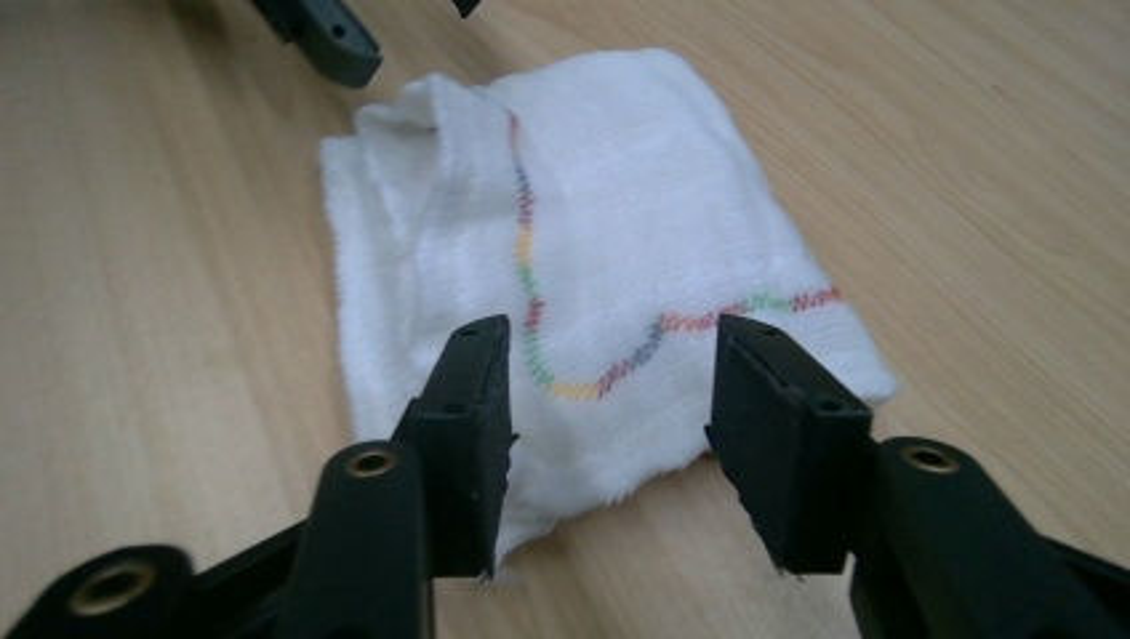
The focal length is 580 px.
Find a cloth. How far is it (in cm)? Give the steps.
Location: (547, 195)
Endpoints: (343, 365), (768, 192)
Size in the image = sqrt((768 - 343)**2 + (365 - 192)**2) = 459 px
Actual size ~ 13.5 cm
Distance = focal length * actual size / size in the image = 580 * 13.5 / 459 = 17.1 cm
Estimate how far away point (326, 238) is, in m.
0.18
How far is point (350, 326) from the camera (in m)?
0.16
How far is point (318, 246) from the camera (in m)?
0.18
